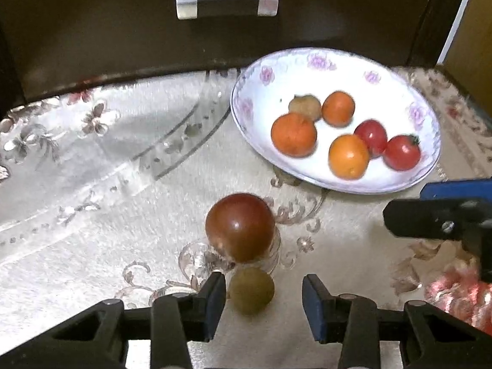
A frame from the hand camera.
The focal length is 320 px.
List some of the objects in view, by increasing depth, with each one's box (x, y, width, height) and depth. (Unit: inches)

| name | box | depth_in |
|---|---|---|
| brown round fruit | [228, 267, 47, 48] | 7.0 |
| brown round fruit | [205, 193, 70, 70] | 7.1 |
| orange fruit | [329, 134, 41, 46] | 8.8 |
| dark red tomato | [383, 135, 38, 36] | 8.8 |
| orange fruit | [271, 112, 46, 46] | 9.0 |
| dark red tomato | [354, 119, 34, 39] | 9.4 |
| orange fruit | [322, 91, 33, 36] | 10.1 |
| brown round fruit | [288, 94, 34, 27] | 10.2 |
| white floral plate | [231, 48, 210, 146] | 11.0 |

